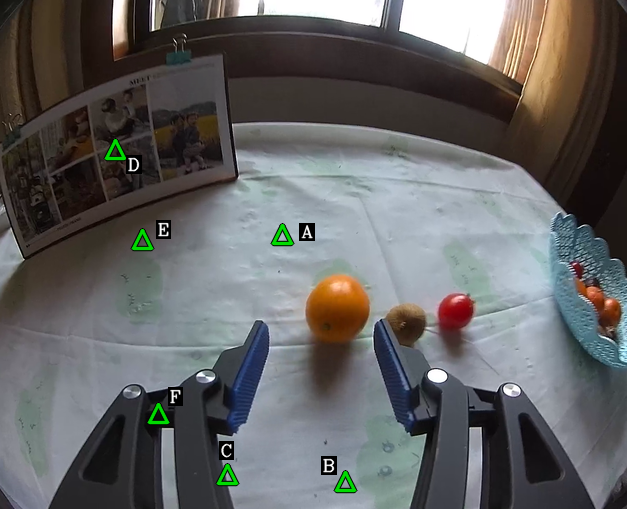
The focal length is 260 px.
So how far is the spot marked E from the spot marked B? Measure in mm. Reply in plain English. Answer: Straight-line distance, the spot marked E to the spot marked B: 235 mm.
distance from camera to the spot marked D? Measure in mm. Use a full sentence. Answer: The range from the camera to the spot marked D is 186 mm.
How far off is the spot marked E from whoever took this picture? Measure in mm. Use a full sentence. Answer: From where the picture was taken, the spot marked E is about 197 mm away.
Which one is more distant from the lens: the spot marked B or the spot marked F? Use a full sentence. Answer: Of the spot marked B and the spot marked F, the more remote from the camera is the spot marked B.
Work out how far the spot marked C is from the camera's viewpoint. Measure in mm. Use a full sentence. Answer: The depth at the spot marked C is 93 mm.
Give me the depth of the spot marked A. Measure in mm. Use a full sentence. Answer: Judging by eye, the spot marked A is 215 mm from the camera.
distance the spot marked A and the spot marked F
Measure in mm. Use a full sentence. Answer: distance from the spot marked A to the spot marked F is roughly 169 mm
